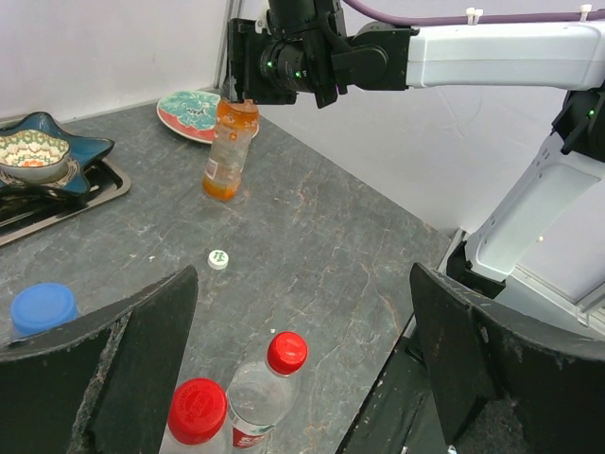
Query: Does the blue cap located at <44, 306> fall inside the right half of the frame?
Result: no
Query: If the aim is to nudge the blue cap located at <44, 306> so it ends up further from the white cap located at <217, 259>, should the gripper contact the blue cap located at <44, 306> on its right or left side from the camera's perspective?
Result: right
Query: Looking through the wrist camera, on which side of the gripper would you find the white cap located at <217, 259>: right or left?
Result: left
